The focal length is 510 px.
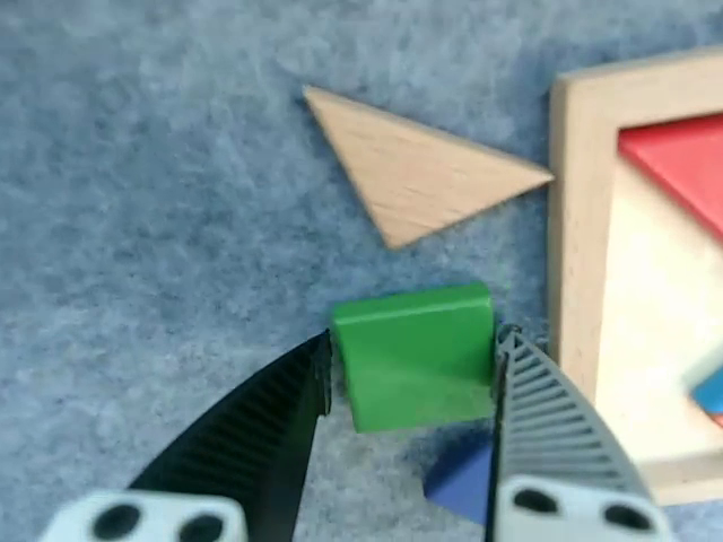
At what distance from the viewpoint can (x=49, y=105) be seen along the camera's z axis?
0.315 feet

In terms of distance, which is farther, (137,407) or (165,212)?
(137,407)

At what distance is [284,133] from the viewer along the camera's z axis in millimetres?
99

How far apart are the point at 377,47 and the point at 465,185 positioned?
3.0 centimetres

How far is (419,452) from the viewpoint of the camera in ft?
0.473

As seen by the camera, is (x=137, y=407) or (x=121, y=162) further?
(x=137, y=407)

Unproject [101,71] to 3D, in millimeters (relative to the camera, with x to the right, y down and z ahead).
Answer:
(-47, -36, 93)

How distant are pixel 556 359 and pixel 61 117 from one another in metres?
0.116

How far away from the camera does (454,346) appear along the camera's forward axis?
4.50 inches

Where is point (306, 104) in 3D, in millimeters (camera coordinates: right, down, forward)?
(-10, -31, 96)

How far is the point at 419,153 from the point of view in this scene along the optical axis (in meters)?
0.092

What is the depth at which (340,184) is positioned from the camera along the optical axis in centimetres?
10.4

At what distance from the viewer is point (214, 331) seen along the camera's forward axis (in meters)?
0.122

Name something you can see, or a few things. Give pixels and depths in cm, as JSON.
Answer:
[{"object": "plain wooden triangle", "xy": [417, 182], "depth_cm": 9.5}, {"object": "green square", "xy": [415, 356], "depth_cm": 11.6}]

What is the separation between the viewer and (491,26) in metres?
0.091

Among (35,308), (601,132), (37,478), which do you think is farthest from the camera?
(37,478)

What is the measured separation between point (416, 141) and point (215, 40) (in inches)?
1.58

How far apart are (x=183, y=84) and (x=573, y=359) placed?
0.330ft
